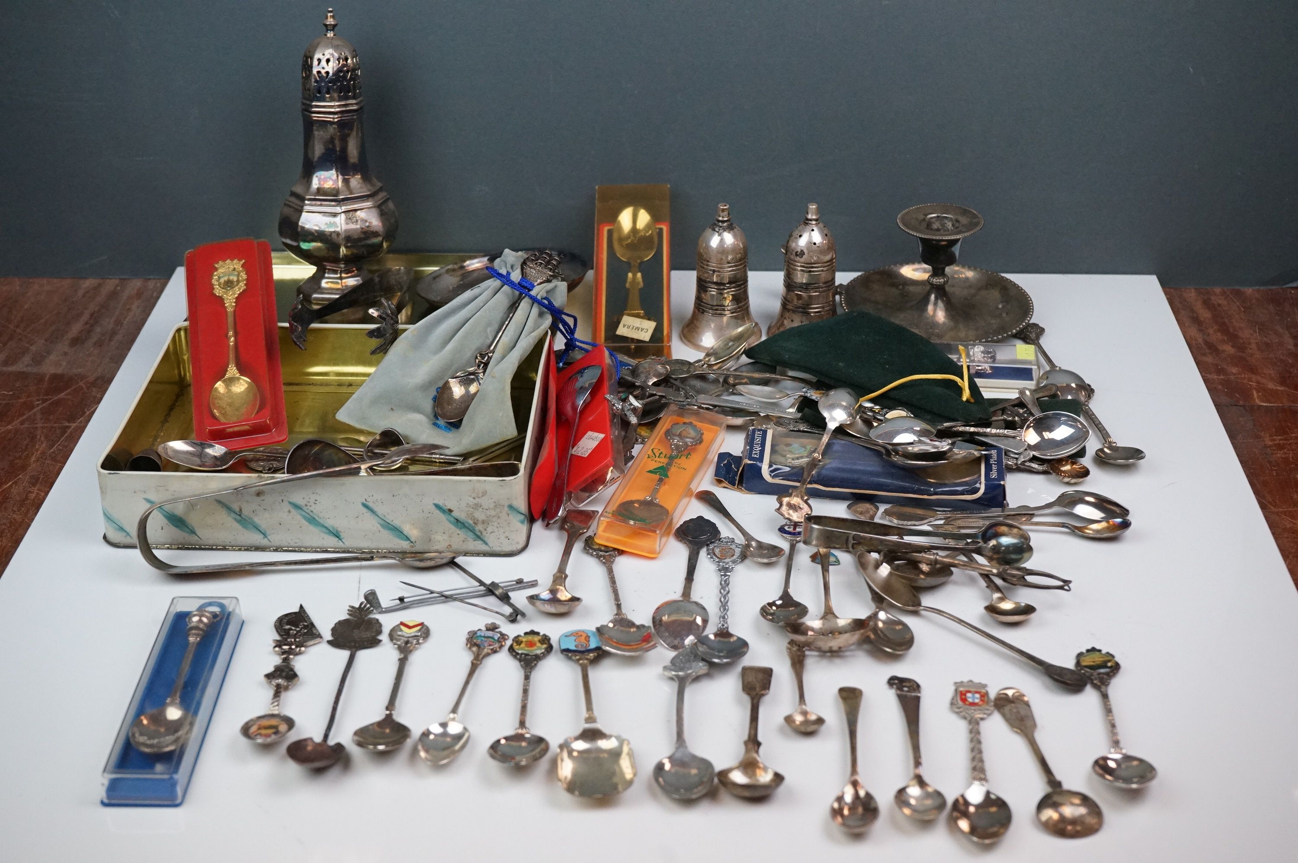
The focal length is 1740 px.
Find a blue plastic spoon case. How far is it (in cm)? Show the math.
Position in the image: (193, 698)
Endpoints: (131, 805), (217, 597)
Span in pixels = √((217 − 131)² + (805 − 597)²) = 225 px
Actual span ≈ 10.1 cm
Depth = focal length × actual span / span in pixels = 1740 × 10.1 / 225 = 78.1 cm
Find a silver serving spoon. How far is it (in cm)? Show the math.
Position in the image: (1062, 501)
Endpoints: (883, 517), (1124, 506)
Span in pixels = √((1124 − 883)² + (517 − 506)²) = 241 px
Actual span ≈ 12.5 cm
Depth = focal length × actual span / span in pixels = 1740 × 12.5 / 241 = 90.2 cm
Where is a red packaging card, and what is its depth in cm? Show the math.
Position in the image: (234, 345)
Endpoints: (226, 241), (241, 447)
Span in pixels = √((241 − 226)² + (447 − 241)²) = 207 px
Actual span ≈ 11.5 cm
Depth = focal length × actual span / span in pixels = 1740 × 11.5 / 207 = 96.7 cm
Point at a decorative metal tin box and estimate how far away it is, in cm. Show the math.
Position in the image: (317, 499)
Endpoints: (103, 467), (527, 483)
Span in pixels = √((527 − 103)² + (483 − 467)²) = 424 px
Actual span ≈ 21.3 cm
Depth = focal length × actual span / span in pixels = 1740 × 21.3 / 424 = 87.4 cm
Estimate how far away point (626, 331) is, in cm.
104.3
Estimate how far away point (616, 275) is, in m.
1.067
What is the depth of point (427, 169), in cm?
112.0
